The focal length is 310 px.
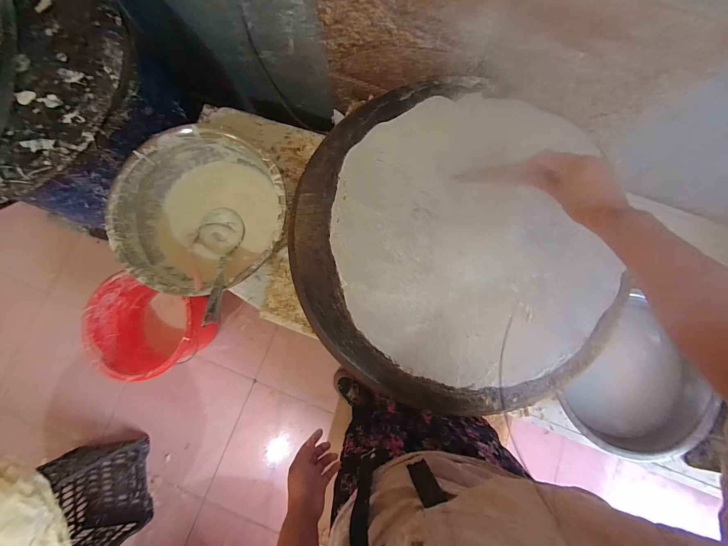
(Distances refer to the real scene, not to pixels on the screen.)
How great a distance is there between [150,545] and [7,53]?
1.601 m

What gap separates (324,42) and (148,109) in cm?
47.2

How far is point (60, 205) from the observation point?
814 millimetres

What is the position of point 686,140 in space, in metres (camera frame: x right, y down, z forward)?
(0.648, -0.267, 0.622)

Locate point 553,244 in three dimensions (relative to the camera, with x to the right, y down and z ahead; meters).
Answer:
(0.293, -0.044, 0.478)

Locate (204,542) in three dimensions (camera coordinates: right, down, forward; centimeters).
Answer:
(-61.7, 104.5, 120.2)

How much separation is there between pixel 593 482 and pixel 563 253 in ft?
4.790

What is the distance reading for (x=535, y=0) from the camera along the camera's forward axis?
45.8cm

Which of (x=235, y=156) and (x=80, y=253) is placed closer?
(x=235, y=156)

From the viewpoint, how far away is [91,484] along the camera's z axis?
1.216 meters

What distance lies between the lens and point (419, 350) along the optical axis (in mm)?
472

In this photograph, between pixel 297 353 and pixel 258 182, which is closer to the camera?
pixel 258 182

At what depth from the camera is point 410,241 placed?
489mm

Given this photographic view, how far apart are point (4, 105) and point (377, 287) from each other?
2.507 feet

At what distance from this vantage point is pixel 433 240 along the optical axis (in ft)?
1.604

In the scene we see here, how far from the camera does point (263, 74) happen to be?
0.890 meters

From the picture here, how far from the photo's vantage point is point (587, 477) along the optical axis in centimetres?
136.4

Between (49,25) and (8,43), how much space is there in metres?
0.080

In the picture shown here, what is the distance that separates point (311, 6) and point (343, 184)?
43.6 centimetres

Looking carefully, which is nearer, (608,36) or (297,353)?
(608,36)

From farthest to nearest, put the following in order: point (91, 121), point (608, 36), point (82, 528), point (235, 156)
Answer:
point (82, 528), point (235, 156), point (91, 121), point (608, 36)

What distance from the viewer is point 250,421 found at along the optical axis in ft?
4.300

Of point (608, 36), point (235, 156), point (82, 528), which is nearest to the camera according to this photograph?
point (608, 36)
